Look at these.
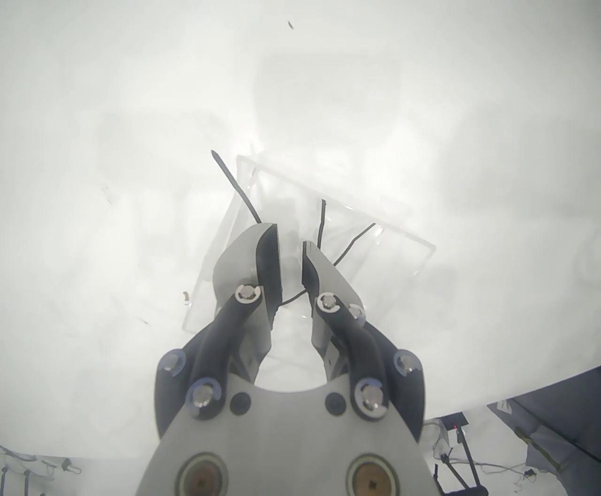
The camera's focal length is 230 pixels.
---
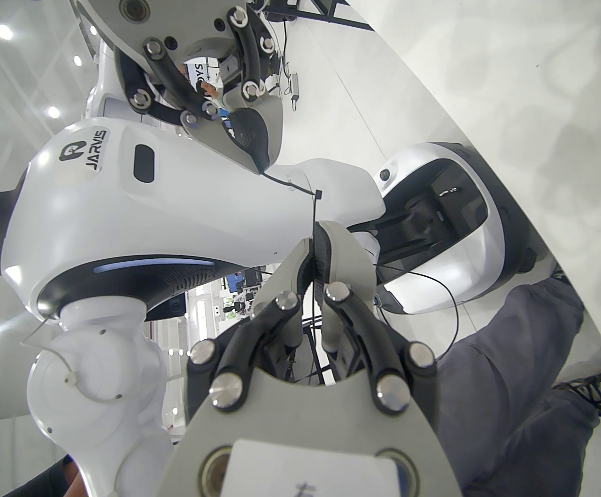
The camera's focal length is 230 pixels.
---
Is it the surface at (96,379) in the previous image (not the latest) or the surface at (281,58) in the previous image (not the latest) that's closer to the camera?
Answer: the surface at (281,58) in the previous image (not the latest)
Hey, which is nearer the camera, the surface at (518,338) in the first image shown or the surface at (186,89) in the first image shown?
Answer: the surface at (186,89) in the first image shown
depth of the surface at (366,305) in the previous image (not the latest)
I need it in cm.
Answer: 16.2 cm
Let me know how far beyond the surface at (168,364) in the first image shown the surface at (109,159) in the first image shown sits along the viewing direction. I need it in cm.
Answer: 5.4 cm
